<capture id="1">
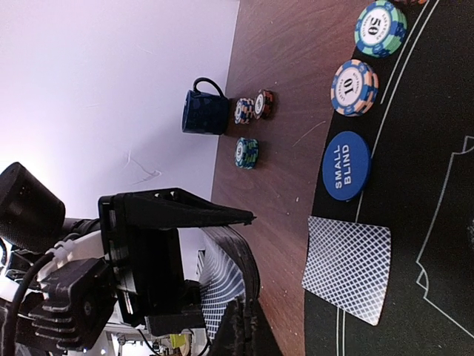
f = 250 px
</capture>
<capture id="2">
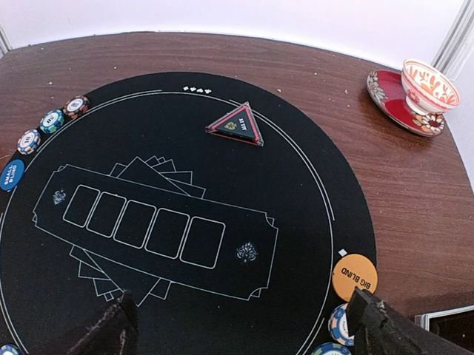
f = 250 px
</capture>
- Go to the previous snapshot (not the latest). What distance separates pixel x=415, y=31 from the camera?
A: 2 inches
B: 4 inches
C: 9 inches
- B
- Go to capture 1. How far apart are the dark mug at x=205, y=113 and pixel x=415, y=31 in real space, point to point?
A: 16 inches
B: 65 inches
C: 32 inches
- A
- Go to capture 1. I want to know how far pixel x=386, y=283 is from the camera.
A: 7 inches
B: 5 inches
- B
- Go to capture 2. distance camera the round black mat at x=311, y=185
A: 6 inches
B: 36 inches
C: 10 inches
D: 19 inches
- C
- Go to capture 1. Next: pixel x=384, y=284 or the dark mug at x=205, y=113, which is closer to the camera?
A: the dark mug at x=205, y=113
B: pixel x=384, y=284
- B
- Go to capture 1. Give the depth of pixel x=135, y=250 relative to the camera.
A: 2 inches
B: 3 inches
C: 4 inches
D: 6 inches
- D
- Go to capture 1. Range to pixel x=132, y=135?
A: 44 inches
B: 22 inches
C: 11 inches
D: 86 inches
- B
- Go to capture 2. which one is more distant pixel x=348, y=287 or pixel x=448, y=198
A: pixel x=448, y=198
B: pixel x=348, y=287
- A
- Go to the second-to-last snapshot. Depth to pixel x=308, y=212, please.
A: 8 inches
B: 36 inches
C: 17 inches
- A
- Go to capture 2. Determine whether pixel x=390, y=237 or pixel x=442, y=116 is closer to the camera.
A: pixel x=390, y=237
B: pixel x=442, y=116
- A
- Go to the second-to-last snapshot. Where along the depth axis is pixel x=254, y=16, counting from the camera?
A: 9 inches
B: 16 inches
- B
